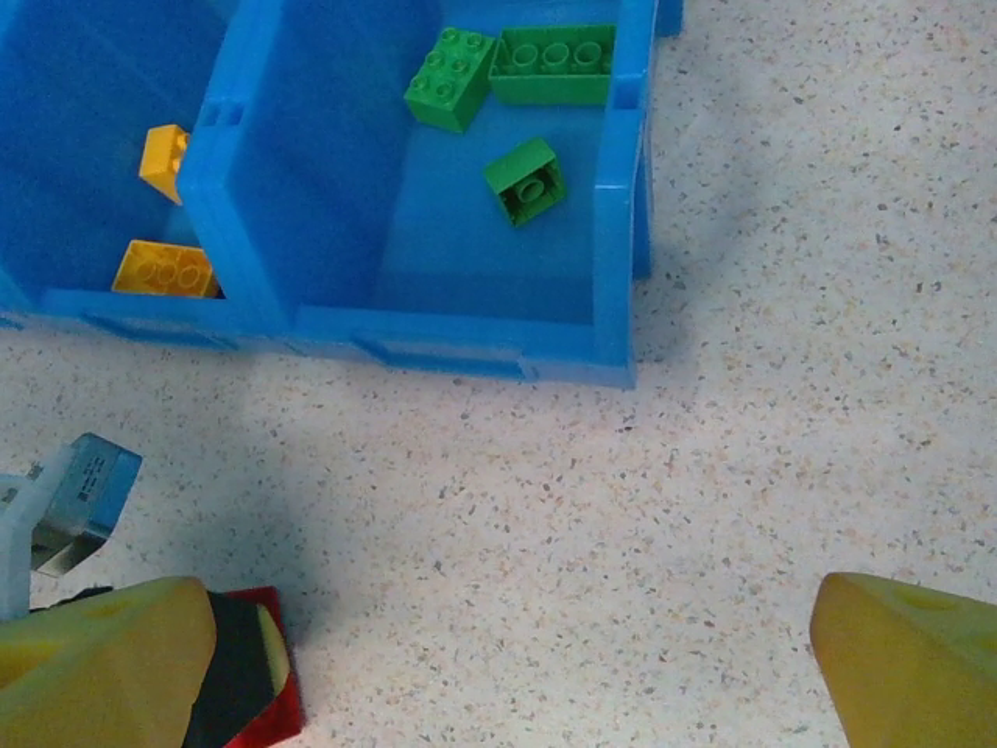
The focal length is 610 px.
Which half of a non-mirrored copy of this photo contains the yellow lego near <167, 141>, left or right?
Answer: left
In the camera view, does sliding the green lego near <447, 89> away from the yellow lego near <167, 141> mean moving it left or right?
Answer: right
